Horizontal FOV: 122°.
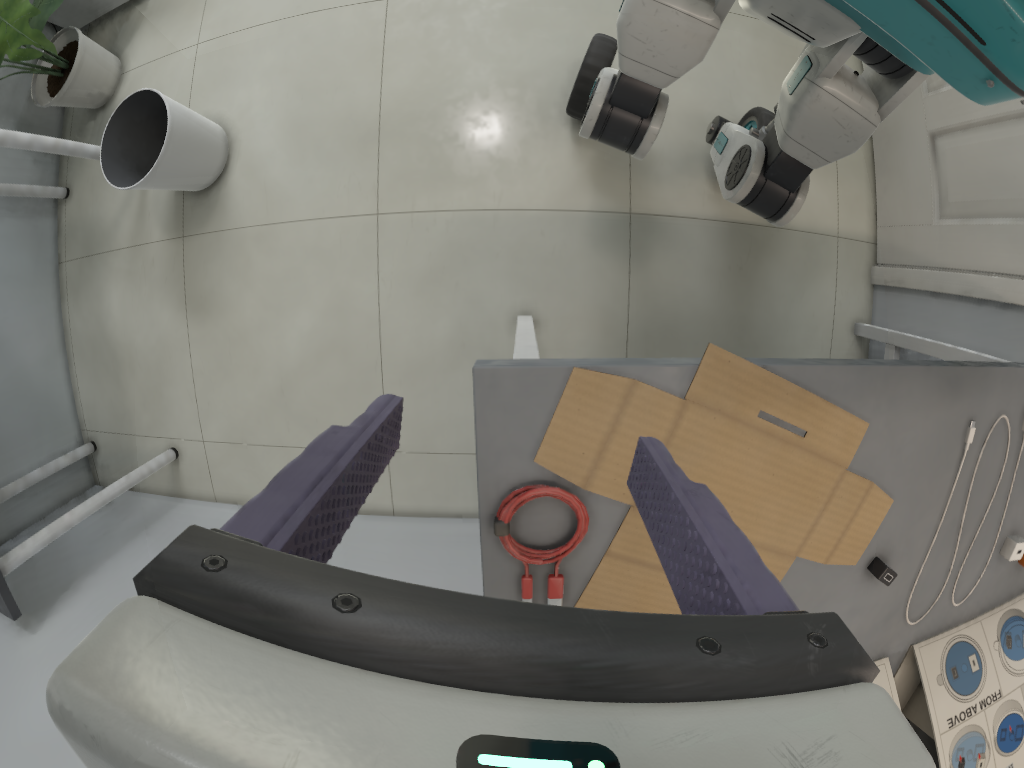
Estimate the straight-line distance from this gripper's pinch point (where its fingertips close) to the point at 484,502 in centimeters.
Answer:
17.4

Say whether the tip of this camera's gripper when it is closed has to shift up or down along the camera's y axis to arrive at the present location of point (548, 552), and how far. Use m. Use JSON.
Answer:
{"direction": "down", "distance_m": 0.109}

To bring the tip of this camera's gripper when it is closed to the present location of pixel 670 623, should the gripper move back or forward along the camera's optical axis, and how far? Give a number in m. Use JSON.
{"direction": "back", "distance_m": 0.135}

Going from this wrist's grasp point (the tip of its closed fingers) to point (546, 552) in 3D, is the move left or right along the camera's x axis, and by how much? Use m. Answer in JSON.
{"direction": "right", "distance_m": 0.025}

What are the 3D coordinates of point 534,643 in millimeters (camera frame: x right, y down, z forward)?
(3, 39, 64)

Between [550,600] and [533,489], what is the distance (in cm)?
11.2

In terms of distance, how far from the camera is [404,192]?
1.061m

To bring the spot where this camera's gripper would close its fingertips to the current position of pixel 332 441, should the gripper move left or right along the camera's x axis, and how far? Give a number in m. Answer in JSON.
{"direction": "left", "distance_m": 0.060}

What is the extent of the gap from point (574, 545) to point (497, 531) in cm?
6.2

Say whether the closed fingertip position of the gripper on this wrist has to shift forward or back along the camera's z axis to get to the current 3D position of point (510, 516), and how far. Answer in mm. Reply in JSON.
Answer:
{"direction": "forward", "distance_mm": 152}

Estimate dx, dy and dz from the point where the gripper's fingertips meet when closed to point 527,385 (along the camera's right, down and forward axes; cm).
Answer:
(0.8, -2.4, 13.6)

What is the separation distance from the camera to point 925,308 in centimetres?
86.8

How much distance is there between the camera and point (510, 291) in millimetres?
1114

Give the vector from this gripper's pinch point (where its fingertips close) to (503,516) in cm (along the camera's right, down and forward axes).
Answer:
(-0.9, 7.5, 15.0)

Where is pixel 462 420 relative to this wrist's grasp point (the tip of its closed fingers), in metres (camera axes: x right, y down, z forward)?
(-0.126, 0.066, 0.985)

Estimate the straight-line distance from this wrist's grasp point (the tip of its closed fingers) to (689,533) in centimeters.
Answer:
9.2

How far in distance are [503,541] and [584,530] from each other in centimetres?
6.4

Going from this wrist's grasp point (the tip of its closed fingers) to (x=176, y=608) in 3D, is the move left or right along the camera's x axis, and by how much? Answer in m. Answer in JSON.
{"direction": "left", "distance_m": 0.052}

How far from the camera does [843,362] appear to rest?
0.341 m

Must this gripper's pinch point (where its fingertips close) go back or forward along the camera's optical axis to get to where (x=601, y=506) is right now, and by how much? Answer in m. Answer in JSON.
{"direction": "forward", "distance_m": 0.158}
